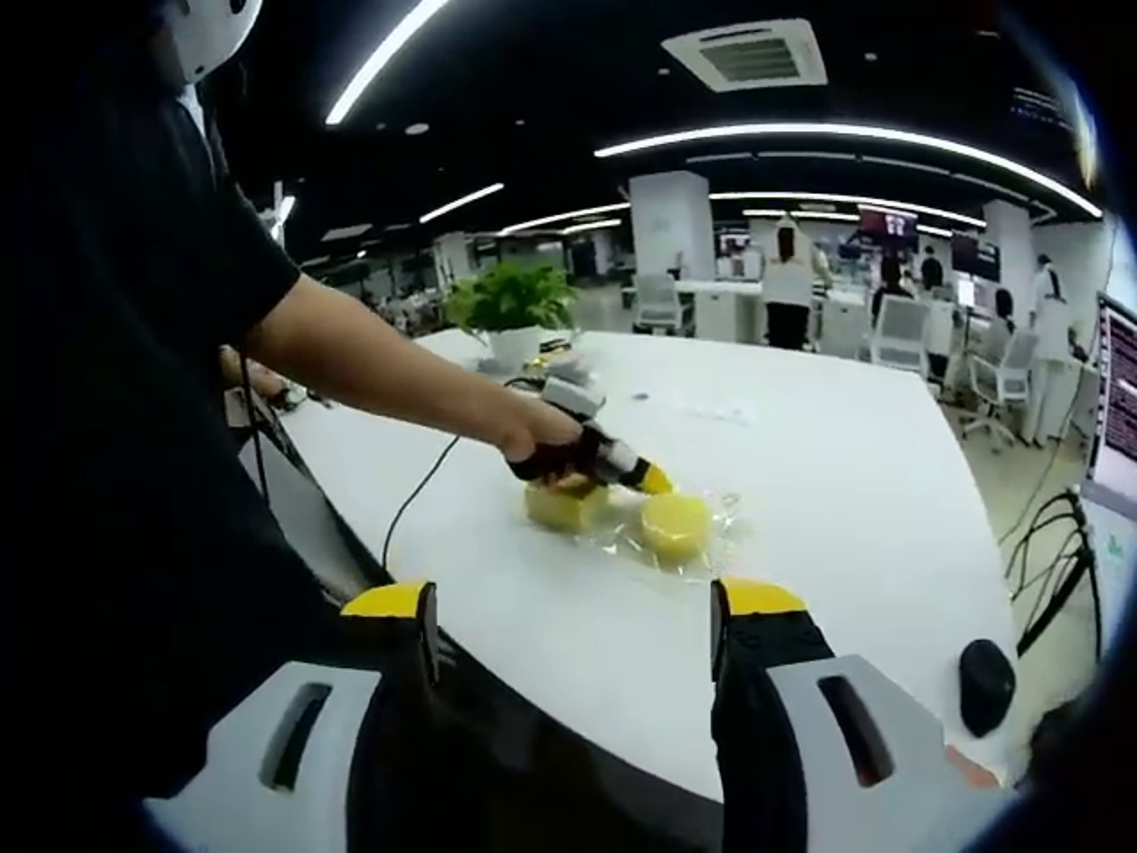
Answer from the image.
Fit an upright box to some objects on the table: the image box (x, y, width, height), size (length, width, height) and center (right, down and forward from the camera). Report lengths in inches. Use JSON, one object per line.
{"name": "yellow round sponge", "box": [641, 492, 71, 71], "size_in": [2.7, 2.6, 1.7], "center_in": [4.4, 4.4, 14.7]}

